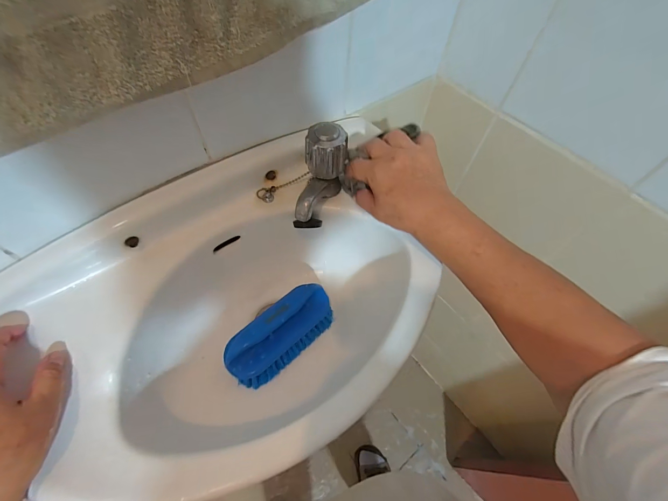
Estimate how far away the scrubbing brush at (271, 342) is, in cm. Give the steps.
Edges: (231, 374), (326, 292)
Real size across the view ≈ 15.2 cm
Apparent size = √((326 − 231)² + (374 − 292)²) = 125 px
Focal length ≈ 310 px
Distance = focal length × real size ÷ apparent size = 310 × 15.2 ÷ 125 = 37.7 cm
